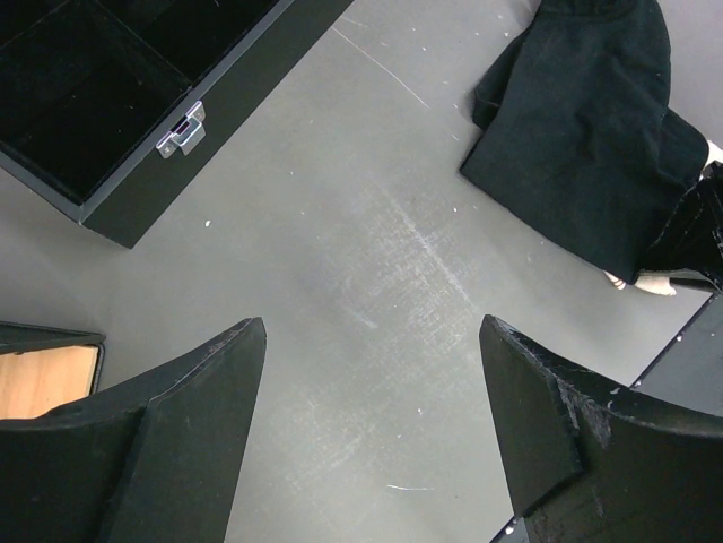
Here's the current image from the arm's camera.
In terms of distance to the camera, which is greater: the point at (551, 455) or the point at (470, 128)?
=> the point at (470, 128)
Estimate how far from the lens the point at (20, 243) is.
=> 10.0 inches
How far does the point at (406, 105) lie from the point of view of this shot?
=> 12.5 inches
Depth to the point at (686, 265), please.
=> 11.4 inches
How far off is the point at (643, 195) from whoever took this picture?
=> 13.5 inches
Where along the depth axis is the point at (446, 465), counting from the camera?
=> 11.8 inches
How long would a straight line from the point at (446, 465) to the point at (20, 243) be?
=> 11.8 inches
